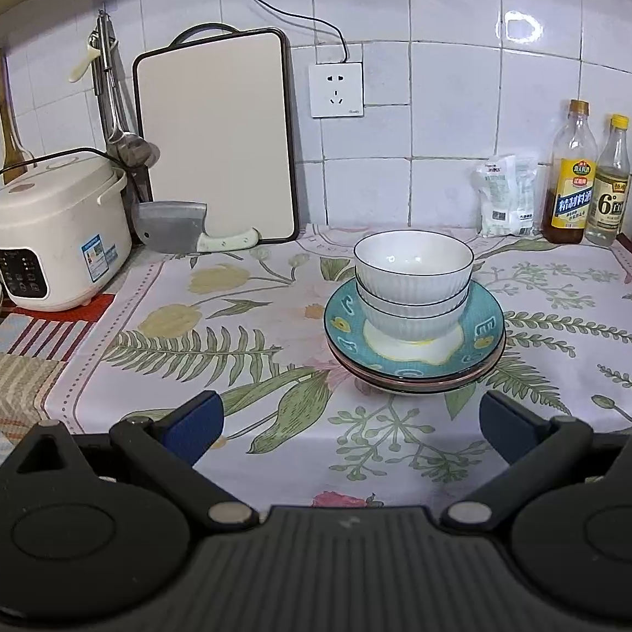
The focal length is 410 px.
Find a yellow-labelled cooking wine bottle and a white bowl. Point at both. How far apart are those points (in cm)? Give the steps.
Yellow-labelled cooking wine bottle: pixel (575, 150), depth ~ 58.7 cm
White bowl: pixel (413, 283), depth ~ 36.9 cm
Offset across the image ~ 41.0 cm
Depth offset = 58.7 - 36.9 = 21.8 cm
Distance = sqrt(offset across the image**2 + depth offset**2) = sqrt(41.0**2 + 21.8**2) = 46.4 cm
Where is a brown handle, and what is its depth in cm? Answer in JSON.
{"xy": [15, 155], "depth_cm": 63.7}
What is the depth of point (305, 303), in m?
0.560
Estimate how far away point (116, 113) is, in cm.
61.9
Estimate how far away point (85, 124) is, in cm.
63.5
